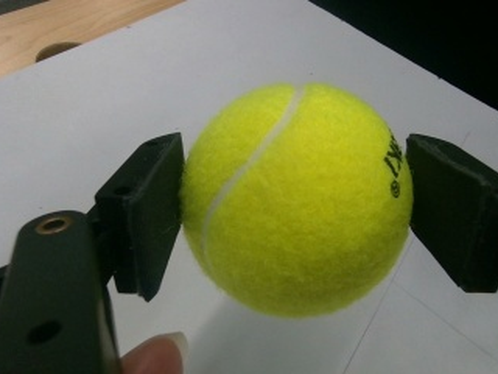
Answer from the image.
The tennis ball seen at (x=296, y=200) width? Somewhere near 66mm.
